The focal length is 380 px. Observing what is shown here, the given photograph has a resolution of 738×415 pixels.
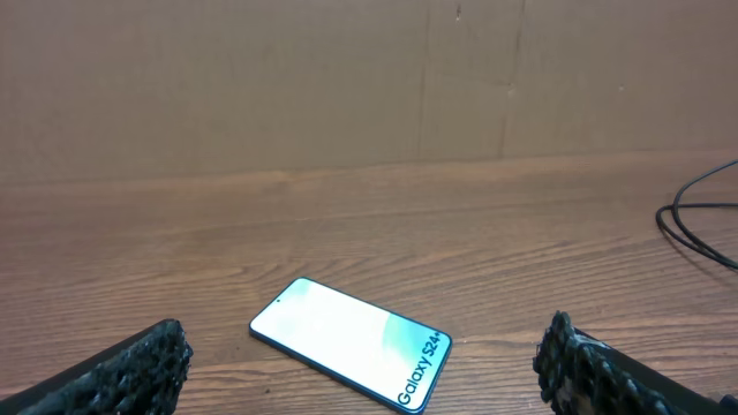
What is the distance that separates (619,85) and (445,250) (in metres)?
0.470

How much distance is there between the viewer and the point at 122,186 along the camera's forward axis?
571mm

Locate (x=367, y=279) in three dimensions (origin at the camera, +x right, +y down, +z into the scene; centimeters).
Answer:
(-0.3, 7.1, 37.5)

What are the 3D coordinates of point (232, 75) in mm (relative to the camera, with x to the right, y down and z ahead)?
(-203, -196, 550)

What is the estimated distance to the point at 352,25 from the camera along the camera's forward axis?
0.539m

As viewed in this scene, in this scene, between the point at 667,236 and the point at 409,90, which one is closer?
the point at 667,236

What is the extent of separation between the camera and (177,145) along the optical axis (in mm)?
586

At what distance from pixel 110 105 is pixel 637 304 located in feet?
2.308

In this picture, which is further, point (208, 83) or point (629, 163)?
point (629, 163)

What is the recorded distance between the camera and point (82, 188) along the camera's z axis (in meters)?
0.566

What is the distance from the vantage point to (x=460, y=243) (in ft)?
1.404

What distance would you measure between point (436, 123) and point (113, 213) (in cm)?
49.1

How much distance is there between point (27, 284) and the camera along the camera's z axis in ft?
1.229

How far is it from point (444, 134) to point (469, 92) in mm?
76

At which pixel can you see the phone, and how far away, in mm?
(351,344), 295 mm

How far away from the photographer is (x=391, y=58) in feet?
1.856

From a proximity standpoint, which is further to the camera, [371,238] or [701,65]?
[701,65]

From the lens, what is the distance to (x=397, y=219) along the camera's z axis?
475 millimetres
